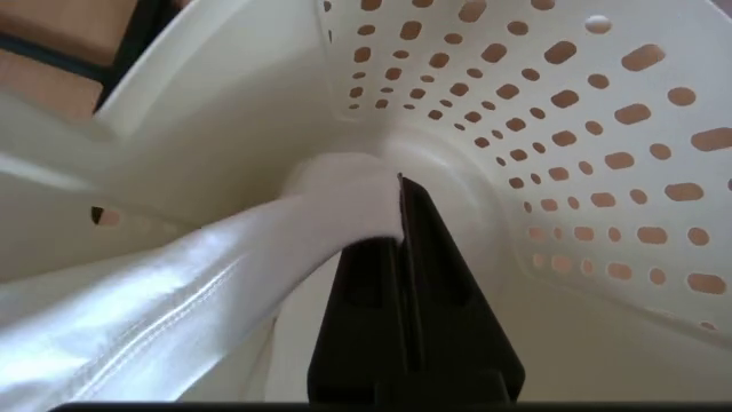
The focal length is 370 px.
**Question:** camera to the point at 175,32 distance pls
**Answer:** It's about 18.7cm away.

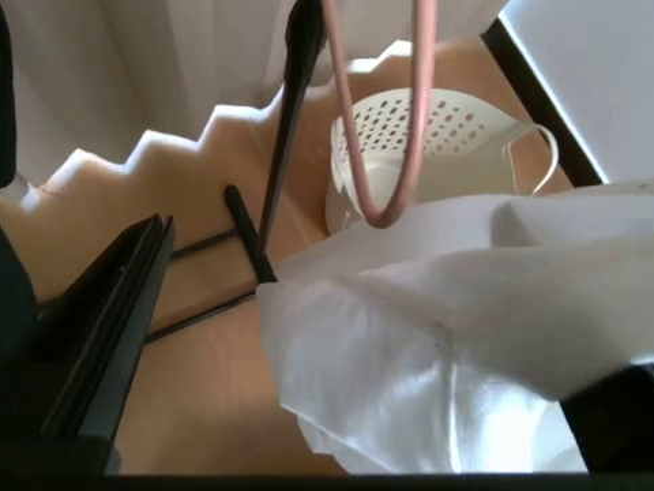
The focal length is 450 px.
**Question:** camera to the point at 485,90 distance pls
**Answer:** It's about 146.2cm away.

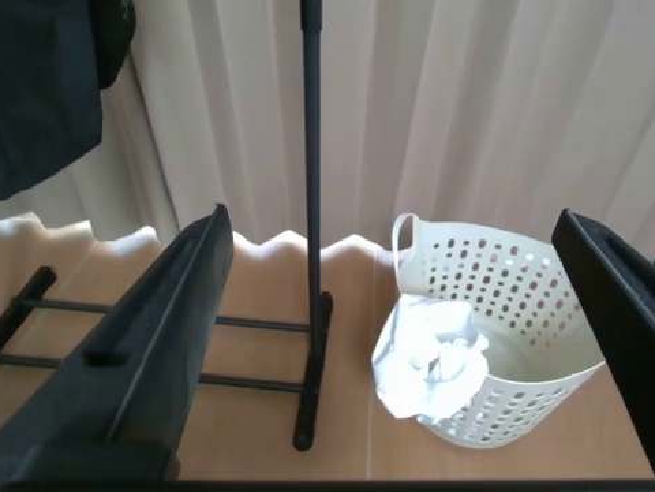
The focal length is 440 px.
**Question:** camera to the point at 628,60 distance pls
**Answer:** It's about 90.3cm away.

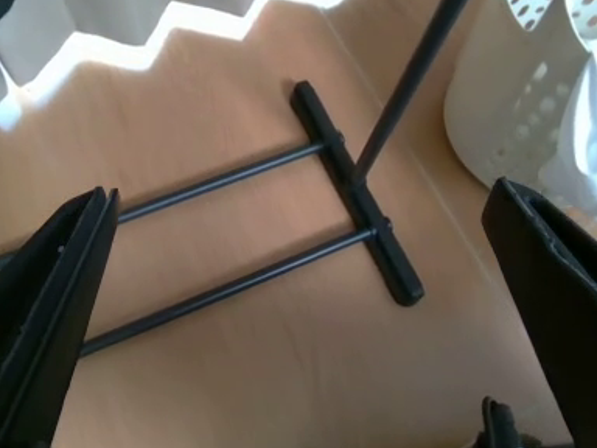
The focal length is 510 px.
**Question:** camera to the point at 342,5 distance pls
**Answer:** It's about 99.5cm away.

